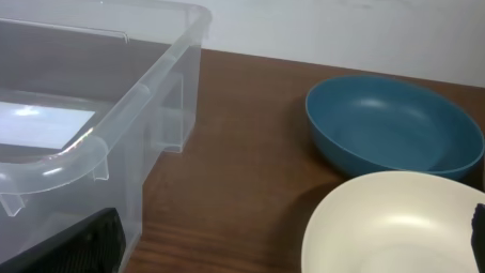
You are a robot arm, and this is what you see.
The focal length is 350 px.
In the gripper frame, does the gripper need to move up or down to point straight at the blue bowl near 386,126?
down
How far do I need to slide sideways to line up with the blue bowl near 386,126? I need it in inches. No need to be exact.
right by 5 in
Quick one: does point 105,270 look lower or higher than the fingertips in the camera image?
lower
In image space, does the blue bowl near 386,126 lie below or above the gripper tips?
above
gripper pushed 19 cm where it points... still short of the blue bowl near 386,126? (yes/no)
yes
